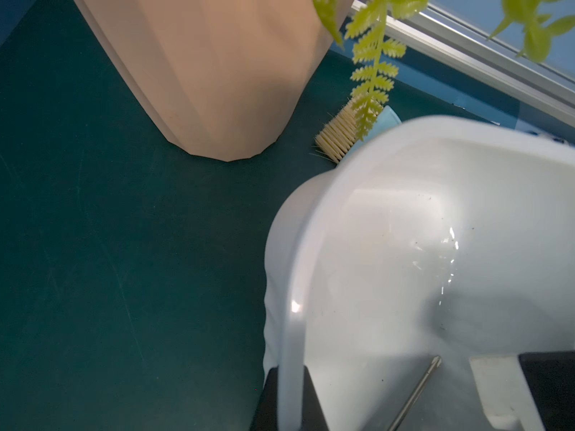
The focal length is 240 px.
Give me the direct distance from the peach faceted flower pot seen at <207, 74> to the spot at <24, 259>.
About 19.5 centimetres, straight-line.
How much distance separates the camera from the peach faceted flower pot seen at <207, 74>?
14.4 centimetres or so.
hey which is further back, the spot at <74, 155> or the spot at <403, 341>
The spot at <74, 155>, I'd say.
